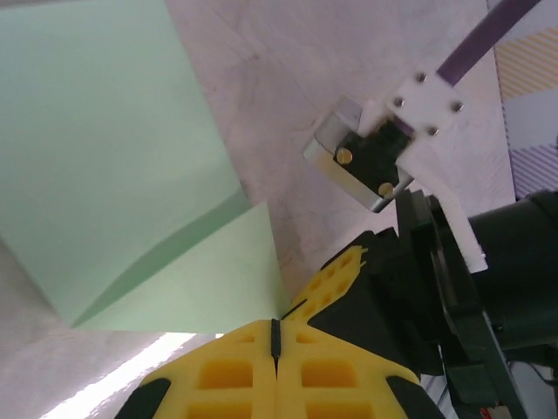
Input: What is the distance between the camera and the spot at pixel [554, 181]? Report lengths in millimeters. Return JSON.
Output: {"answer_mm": 572}
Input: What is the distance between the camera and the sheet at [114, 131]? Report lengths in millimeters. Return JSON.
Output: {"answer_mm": 135}
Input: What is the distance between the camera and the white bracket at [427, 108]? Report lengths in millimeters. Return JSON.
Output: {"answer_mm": 103}
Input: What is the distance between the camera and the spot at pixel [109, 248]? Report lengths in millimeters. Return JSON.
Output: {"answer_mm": 132}
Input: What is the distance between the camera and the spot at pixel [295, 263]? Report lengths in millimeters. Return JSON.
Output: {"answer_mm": 201}
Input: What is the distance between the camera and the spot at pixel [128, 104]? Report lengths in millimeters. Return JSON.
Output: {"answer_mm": 139}
